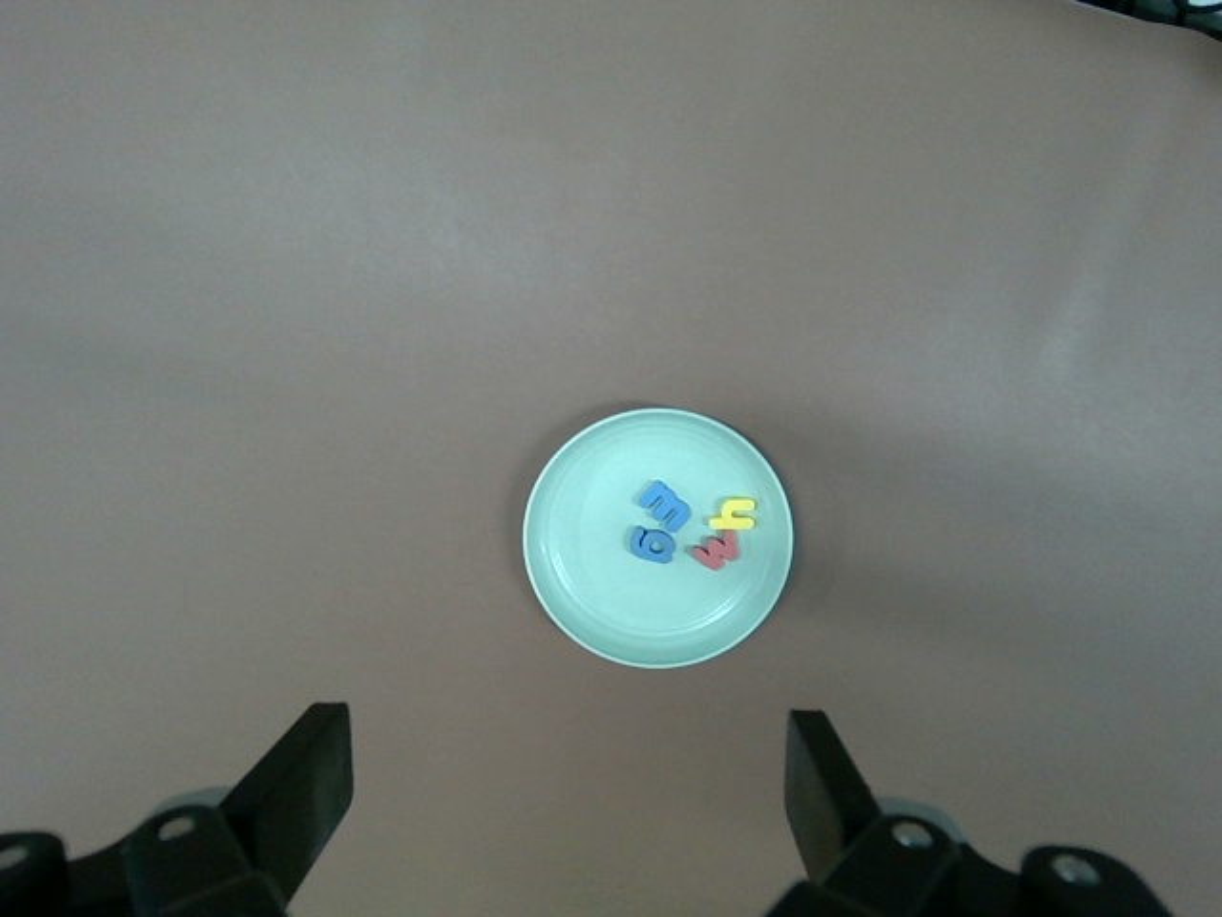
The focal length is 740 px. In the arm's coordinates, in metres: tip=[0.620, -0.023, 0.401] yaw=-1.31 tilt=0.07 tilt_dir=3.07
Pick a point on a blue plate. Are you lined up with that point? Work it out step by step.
Blue plate: at (596, 545)
Spot straight below the gripper: (615, 468)
Gap right in the picture ≈ -0.015 m
Gap up in the picture ≈ -0.060 m
Picture right, in the arm's axes = (cos(yaw), sin(yaw)) = (cos(-1.31), sin(-1.31)) = (0.258, -0.966)
Picture up, in the arm's axes = (-sin(yaw), cos(yaw)) = (0.966, 0.258)
Move = gap right * picture right + gap up * picture up = -0.015 * (0.258, -0.966) + (-0.060) * (0.966, 0.258) = (-0.062, -0.001) m
Goal = tip + move = (0.620, -0.023) + (-0.062, -0.001) = (0.558, -0.024) m
Length of the move = sqrt((-0.062)^2 + (-0.001)^2) = 0.062 m
Lined up (within 0.02 m)? 0.062 >= 0.02, so no
